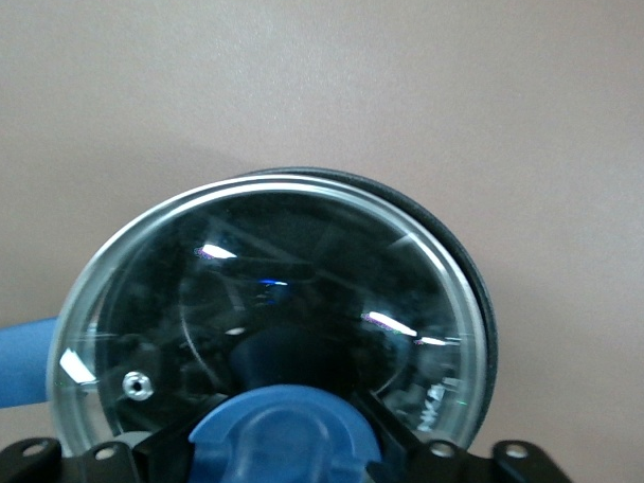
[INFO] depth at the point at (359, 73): 22.8 cm.
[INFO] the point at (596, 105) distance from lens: 23.6 cm.
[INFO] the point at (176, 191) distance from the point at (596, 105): 24.6 cm.
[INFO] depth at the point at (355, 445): 11.1 cm.
